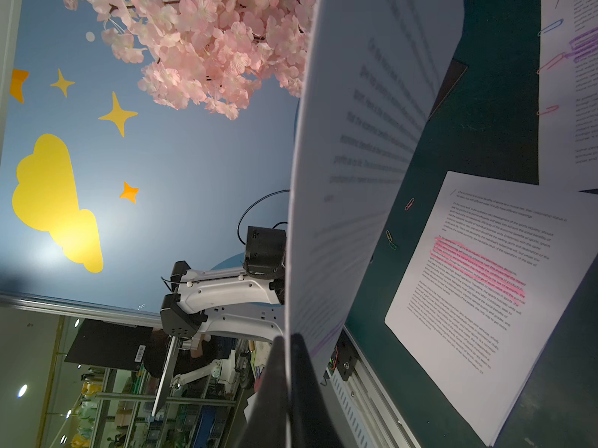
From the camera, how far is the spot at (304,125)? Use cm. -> 6.2 centimetres
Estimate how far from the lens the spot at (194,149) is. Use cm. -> 74.5 centimetres
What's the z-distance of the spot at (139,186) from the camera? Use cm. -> 73.2 centimetres
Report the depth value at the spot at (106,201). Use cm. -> 71.8 centimetres
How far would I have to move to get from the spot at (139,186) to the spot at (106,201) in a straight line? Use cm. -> 10.4 centimetres
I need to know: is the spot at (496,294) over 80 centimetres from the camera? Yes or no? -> no
